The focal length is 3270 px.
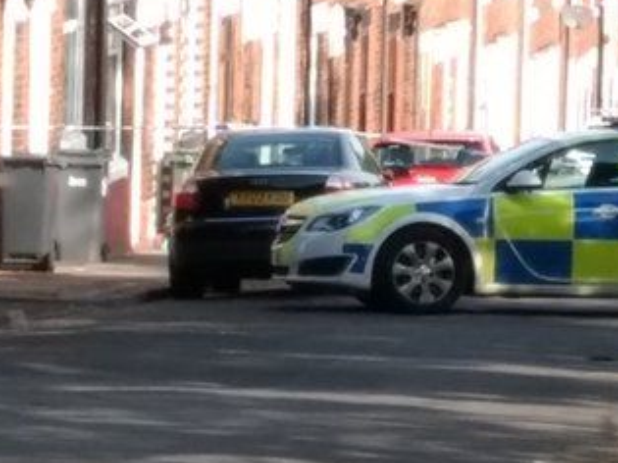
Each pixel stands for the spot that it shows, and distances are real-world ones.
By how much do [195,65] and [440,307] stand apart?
15.3 m

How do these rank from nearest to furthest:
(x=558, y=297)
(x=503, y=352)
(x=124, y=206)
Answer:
(x=503, y=352) < (x=558, y=297) < (x=124, y=206)

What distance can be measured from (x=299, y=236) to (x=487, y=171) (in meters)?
1.53

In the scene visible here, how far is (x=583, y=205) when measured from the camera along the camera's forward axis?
24.8m

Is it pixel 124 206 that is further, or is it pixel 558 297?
pixel 124 206

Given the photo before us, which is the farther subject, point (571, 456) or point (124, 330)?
point (124, 330)

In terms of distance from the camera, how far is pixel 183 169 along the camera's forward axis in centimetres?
3695

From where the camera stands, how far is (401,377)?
1937cm

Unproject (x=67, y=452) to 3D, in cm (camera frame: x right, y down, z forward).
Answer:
(-110, 100, 1493)

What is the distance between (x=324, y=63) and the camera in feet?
155

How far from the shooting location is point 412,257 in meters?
24.9

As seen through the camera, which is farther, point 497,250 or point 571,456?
point 497,250

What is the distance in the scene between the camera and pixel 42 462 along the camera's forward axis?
47.6 feet

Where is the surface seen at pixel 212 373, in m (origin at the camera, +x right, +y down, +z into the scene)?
(-0.57, 0.84, 19.37)

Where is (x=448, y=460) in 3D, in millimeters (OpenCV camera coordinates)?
(649, 1063, 15275)

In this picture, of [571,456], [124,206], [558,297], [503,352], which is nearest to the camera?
[571,456]

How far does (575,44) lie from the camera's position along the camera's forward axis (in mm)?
70785

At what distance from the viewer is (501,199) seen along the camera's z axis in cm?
2485

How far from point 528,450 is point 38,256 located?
50.2ft

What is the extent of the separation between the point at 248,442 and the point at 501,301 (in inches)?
476

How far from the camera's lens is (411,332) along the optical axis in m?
23.0

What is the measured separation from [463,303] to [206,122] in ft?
42.3

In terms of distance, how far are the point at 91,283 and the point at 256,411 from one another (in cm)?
1217
